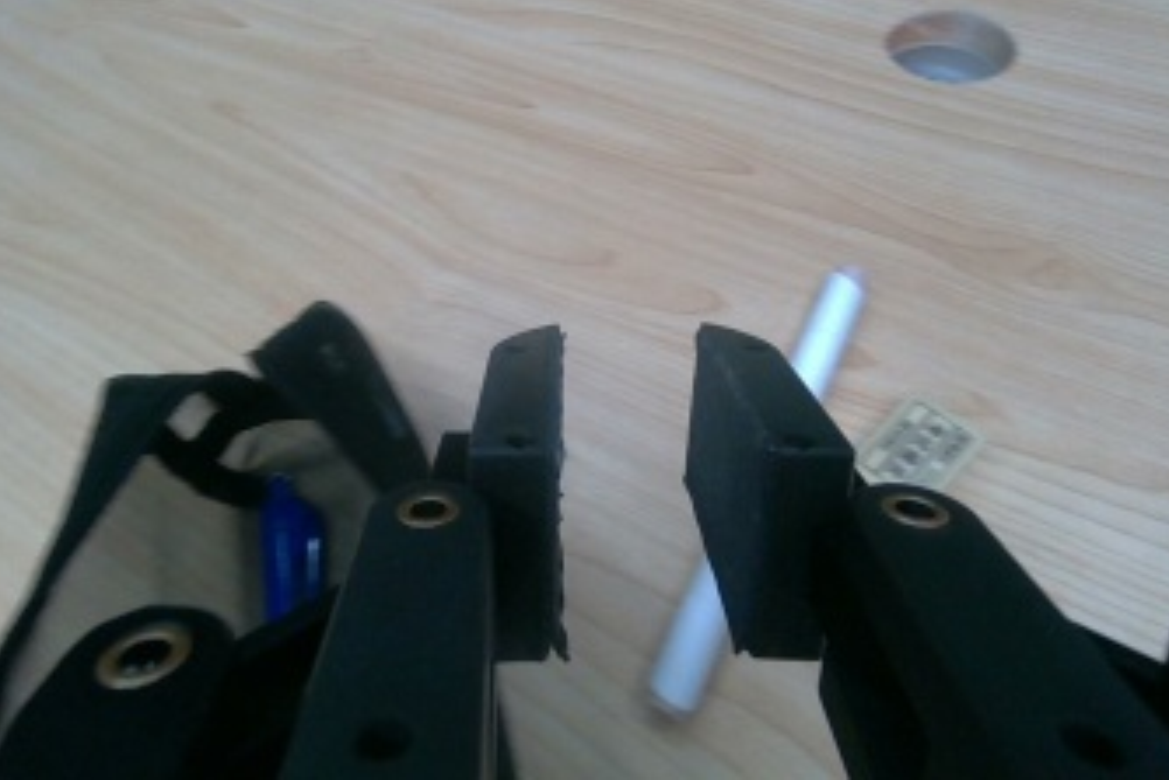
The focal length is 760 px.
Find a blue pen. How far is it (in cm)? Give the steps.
Location: (292, 526)
Opposite edges: (265, 547), (324, 544)
Apparent size = √((324 − 265)² + (547 − 544)²) = 59 px
Actual size ≈ 1.6 cm
Distance from the camera = focal length × actual size / apparent size = 760 × 1.6 / 59 = 20.6 cm
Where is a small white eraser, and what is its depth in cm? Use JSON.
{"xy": [922, 445], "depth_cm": 20.3}
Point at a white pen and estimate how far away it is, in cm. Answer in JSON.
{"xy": [698, 627], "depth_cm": 18.4}
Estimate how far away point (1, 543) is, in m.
0.235
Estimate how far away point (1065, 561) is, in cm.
19.3
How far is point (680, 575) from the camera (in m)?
0.203
